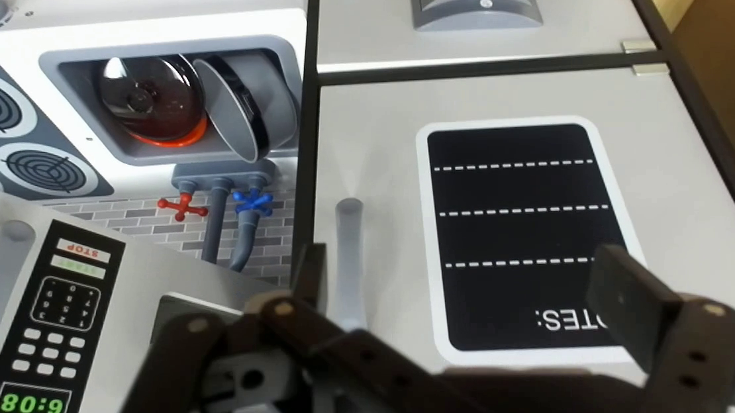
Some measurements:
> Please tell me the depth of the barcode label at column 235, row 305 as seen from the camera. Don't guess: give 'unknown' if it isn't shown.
unknown
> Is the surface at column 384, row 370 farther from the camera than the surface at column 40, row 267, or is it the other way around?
the surface at column 40, row 267
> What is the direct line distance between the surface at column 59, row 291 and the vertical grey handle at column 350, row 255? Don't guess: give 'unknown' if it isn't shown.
0.183 m
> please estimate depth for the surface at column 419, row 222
0.323 m
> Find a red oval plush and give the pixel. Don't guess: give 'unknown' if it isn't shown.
unknown
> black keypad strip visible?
yep
